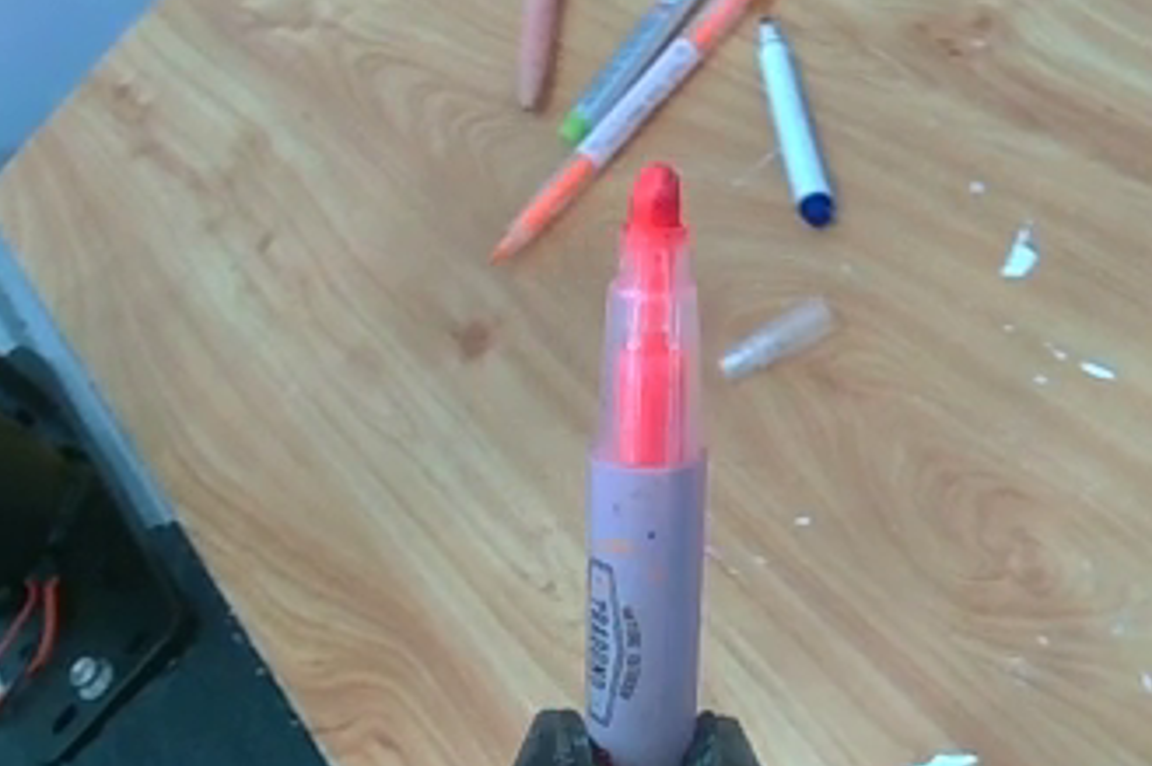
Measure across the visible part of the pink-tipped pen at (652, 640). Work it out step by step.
Actual span ≈ 1.1 cm
Edge pixels: (587, 638), (699, 642)
Apparent span = √((699 − 587)² + (642 − 638)²) = 112 px
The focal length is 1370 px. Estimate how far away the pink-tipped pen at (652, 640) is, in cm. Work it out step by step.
Depth = focal length × actual span ÷ apparent span = 1370 × 1.1 ÷ 112 = 13.5 cm
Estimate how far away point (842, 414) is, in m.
0.350
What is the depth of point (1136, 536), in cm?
29.8
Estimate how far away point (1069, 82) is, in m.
0.360
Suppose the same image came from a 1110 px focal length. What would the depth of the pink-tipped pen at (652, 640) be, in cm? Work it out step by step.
Depth = focal length × actual span ÷ apparent span = 1110 × 1.1 ÷ 112 = 10.9 cm
